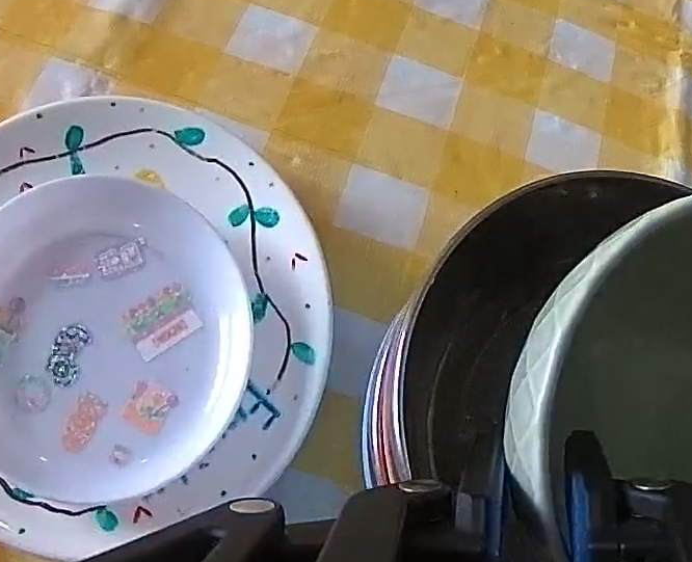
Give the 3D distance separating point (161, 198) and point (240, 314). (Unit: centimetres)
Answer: 4.5 centimeters
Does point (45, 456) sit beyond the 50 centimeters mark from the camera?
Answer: No
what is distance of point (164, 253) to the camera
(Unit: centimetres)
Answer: 24.4 centimeters
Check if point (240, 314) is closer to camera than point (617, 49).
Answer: Yes
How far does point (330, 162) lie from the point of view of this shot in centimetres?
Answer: 29.0 centimeters
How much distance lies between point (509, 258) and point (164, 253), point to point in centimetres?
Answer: 11.9 centimeters
